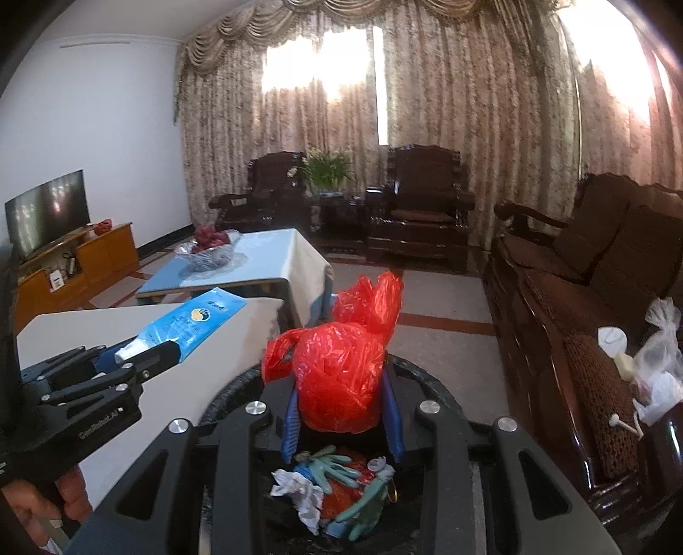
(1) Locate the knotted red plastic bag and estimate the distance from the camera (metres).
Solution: (341, 366), 0.10 meters
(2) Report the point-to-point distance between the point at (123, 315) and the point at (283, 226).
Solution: 1.90 meters
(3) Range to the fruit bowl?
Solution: 0.78 meters
